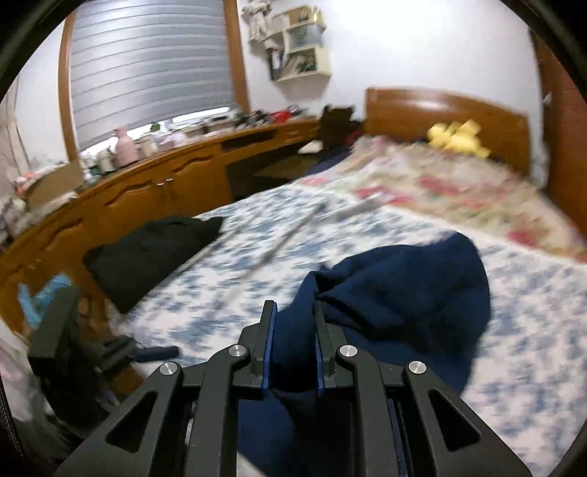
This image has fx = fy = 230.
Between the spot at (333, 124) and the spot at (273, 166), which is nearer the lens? the spot at (333, 124)
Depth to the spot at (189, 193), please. around 109.8 cm
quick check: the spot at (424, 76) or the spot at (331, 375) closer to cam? the spot at (331, 375)
